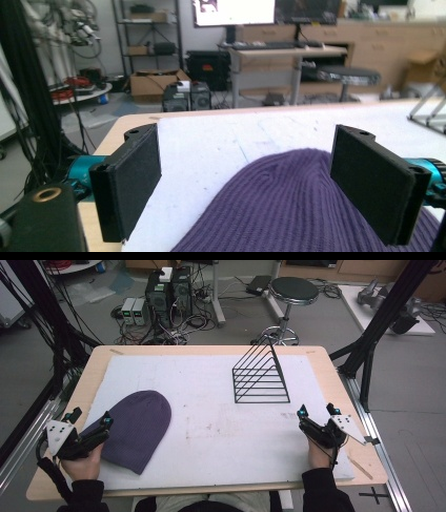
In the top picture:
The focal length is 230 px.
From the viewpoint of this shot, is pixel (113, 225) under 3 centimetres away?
No
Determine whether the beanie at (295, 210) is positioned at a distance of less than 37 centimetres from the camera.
Yes
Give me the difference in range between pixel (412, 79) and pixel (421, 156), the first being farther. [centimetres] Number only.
227
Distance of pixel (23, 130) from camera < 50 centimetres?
No
